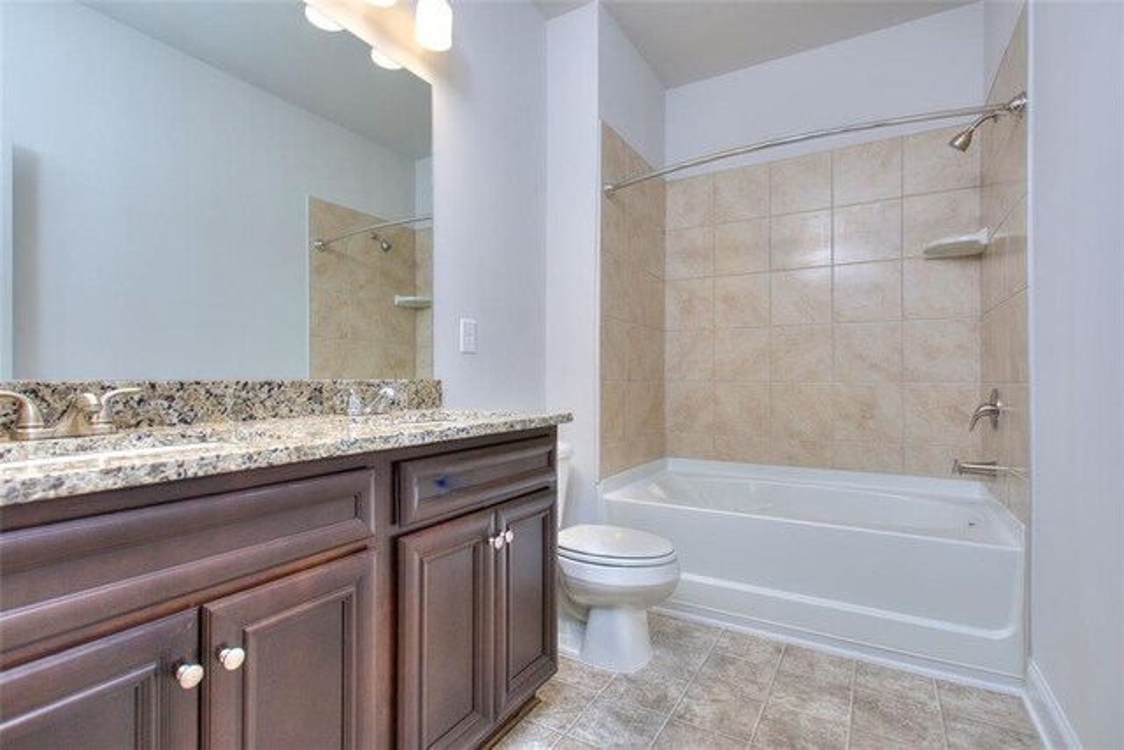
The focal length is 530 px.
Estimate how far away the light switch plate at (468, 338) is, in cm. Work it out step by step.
Opposite edges: (468, 318), (468, 354)
Physical size: about 12.9 cm
Apparent size = 354 - 318 = 36 px
Distance from the camera = focal length * physical size / apparent size = 530 * 12.9 / 36 = 189.9 cm
